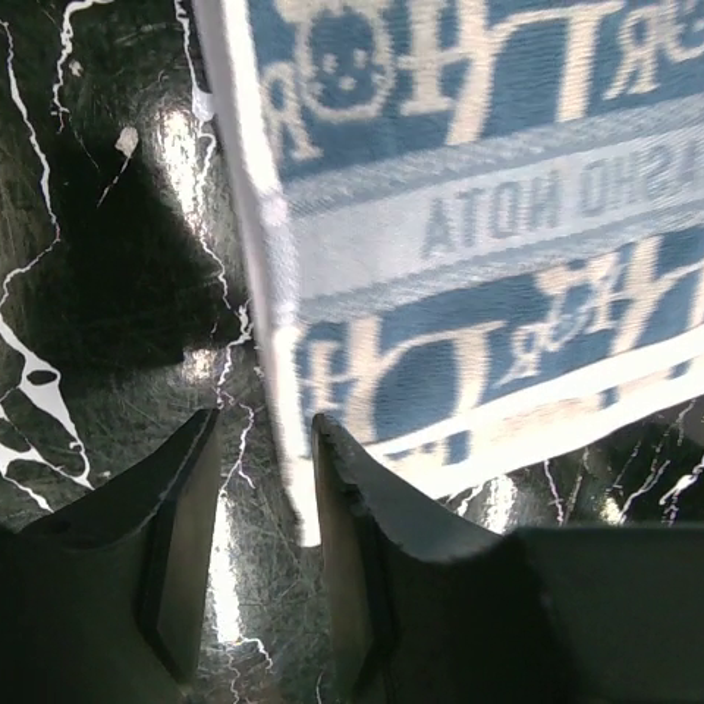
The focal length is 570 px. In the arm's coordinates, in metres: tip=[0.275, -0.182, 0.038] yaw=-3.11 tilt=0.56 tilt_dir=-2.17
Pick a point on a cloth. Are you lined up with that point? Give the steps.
Cloth: at (487, 189)
Where the gripper would land: (233, 383)
Error right in the image ≈ 0.076 m
Error up in the image ≈ 0.056 m
Image right, in the arm's axes = (cos(yaw), sin(yaw)) = (cos(-3.11), sin(-3.11)) = (-1.000, -0.032)
Image up, in the arm's axes = (-sin(yaw), cos(yaw)) = (0.032, -1.000)
Move = error right × image right + error up × image up = 0.076 × (-1.000, -0.032) + 0.056 × (0.032, -1.000) = (-0.074, -0.058) m
Target = tip + move = (0.275, -0.182) + (-0.074, -0.058) = (0.201, -0.240) m
Length of the move = √((-0.074)² + (-0.058)²) = 0.094 m
Lined up (within 0.02 m)? 0.094 ≥ 0.02, so no
